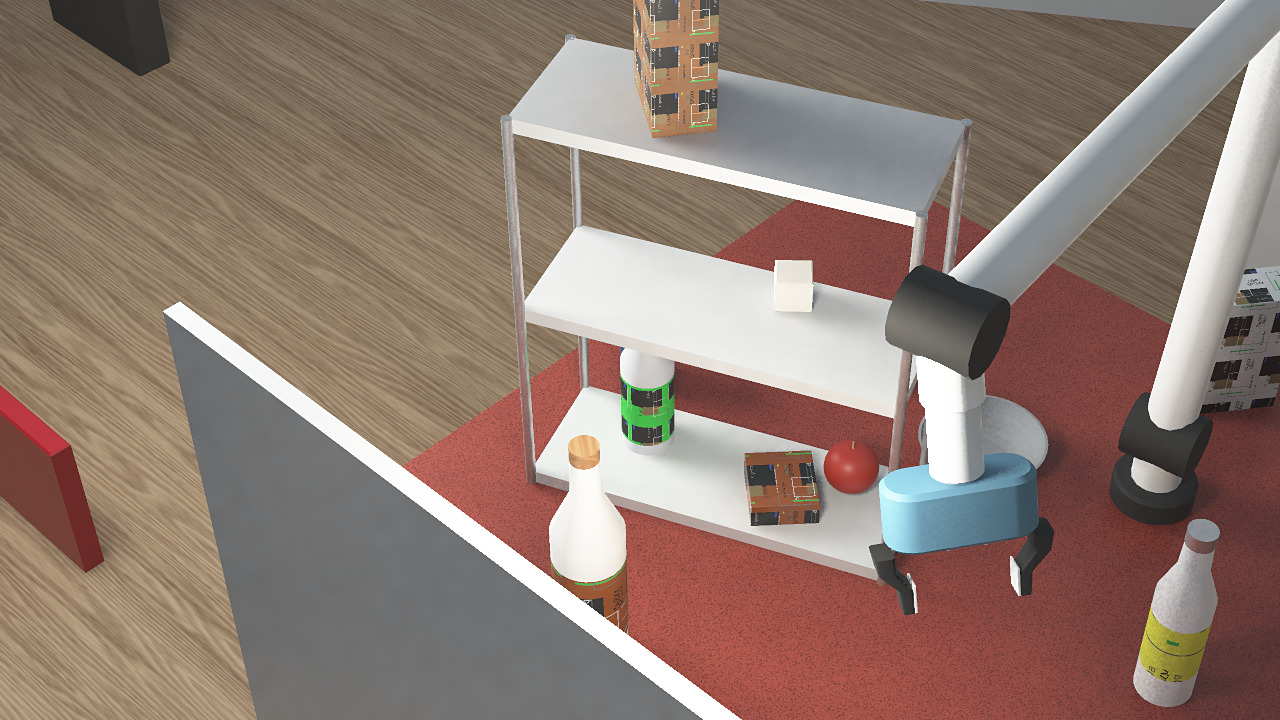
<question>The box @ column 781, row 488 is how far from the camera? Measure in feet. Round it. Say it as you would aloud.</question>
<answer>Seven feet</answer>
<question>Give me the direct distance from point column 613, row 48 to the bottle @ column 1179, row 621. Measure in feet. Round it. Say it as you would aloud.</question>
<answer>Three feet</answer>
<question>Distance of the bottle @ column 1179, row 621 from the lens? Measure in feet. Round it. Say it as you would aloud.</question>
<answer>Six feet</answer>
